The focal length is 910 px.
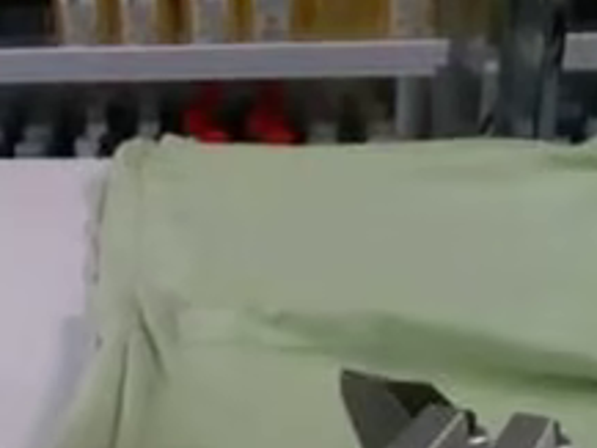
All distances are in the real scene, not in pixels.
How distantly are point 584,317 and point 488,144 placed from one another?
0.552 feet

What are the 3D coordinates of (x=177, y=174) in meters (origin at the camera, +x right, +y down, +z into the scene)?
(-0.065, -0.026, 0.478)

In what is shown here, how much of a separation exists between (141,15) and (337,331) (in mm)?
728

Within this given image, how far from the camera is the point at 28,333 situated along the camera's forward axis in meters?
0.338

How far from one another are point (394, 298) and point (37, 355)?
14.4cm

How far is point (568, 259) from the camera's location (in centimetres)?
41.7

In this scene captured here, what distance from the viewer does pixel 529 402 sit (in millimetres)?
326

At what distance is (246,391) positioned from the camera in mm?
318

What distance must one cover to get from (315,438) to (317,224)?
0.490ft

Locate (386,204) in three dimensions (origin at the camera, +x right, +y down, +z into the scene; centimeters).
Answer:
(4.0, -1.0, 45.7)

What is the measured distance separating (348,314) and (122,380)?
91 millimetres

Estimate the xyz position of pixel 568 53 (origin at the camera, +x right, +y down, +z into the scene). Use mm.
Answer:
(282, -185, 1049)

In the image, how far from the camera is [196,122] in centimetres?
112.1

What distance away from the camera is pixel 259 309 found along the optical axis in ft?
1.191

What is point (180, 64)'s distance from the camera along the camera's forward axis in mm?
1005

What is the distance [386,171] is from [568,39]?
0.624m

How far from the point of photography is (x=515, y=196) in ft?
1.551

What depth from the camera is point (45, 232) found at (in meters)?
0.414
